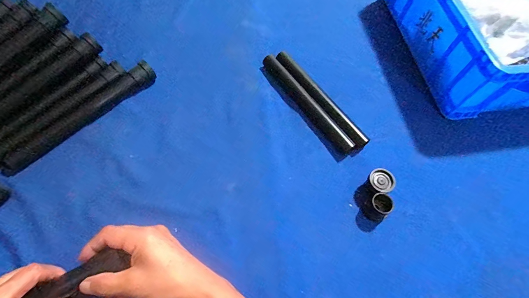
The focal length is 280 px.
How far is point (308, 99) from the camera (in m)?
0.456
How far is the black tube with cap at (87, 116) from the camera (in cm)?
43.6
